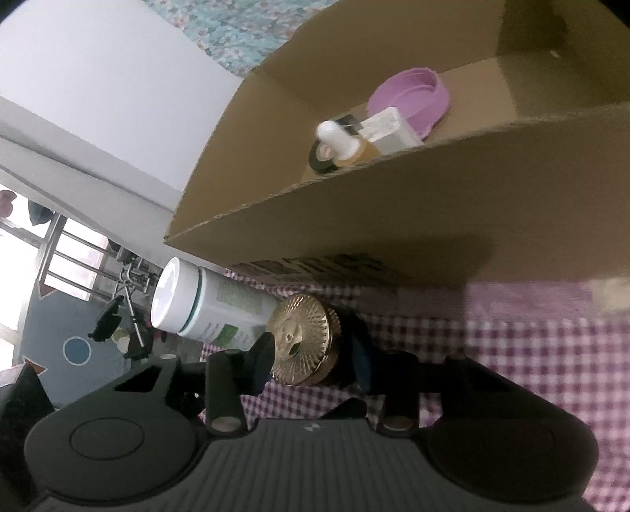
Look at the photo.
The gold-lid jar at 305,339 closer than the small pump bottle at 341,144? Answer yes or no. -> no
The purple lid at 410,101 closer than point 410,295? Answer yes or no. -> no
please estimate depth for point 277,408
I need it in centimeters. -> 21.1 centimeters
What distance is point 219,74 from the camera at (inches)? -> 33.2 inches
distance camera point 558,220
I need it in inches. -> 2.7 inches
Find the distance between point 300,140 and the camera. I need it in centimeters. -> 30.9 centimeters
